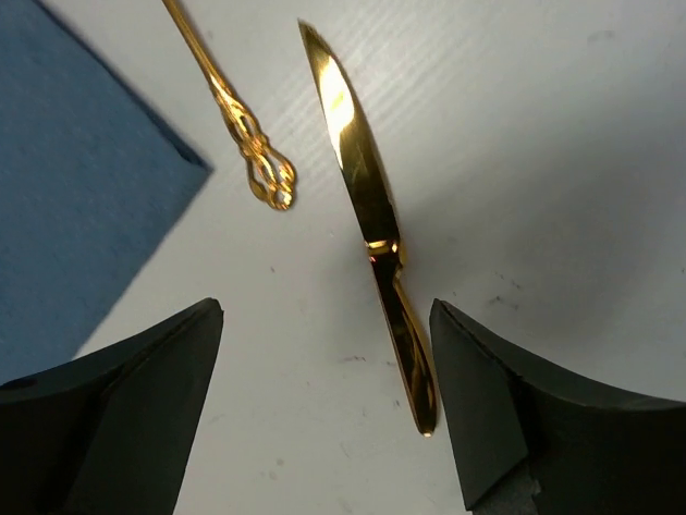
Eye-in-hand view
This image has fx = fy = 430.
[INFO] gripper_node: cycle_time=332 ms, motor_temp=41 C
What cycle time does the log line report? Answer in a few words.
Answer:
332 ms
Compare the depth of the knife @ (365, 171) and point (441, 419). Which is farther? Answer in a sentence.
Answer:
In terms of distance to the camera, between the knife @ (365, 171) and point (441, 419) the larger belongs to point (441, 419).
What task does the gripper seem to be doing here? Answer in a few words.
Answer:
Picking up cutlery
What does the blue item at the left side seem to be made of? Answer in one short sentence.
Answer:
It seems to be made of cloth or soft paper, like a napkin.
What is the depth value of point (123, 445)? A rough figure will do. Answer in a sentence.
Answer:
The image puts point (123, 445) at a depth of 84 millimetres.
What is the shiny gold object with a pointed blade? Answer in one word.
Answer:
Knife
